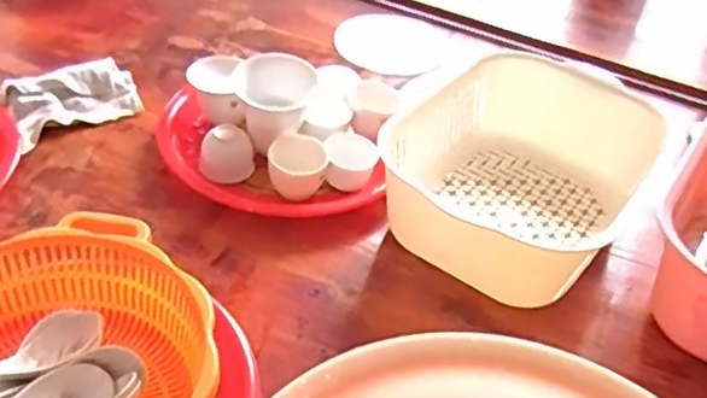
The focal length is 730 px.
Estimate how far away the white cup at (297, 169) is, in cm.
71.8
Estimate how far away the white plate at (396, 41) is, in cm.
97.9
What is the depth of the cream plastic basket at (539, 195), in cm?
73.3
